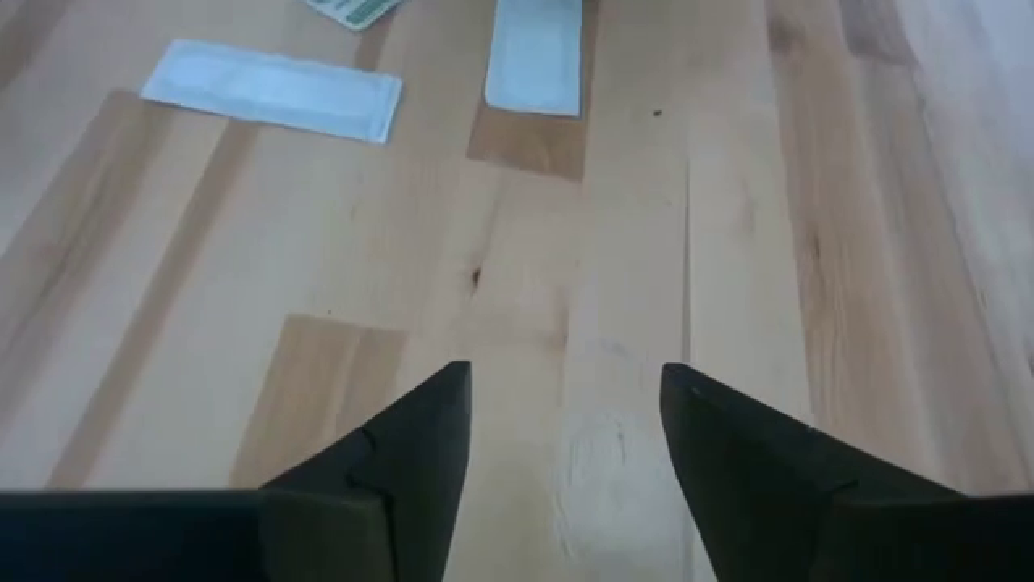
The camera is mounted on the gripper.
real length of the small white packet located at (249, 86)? 9.0 centimeters
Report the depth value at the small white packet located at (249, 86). 20.1 centimeters
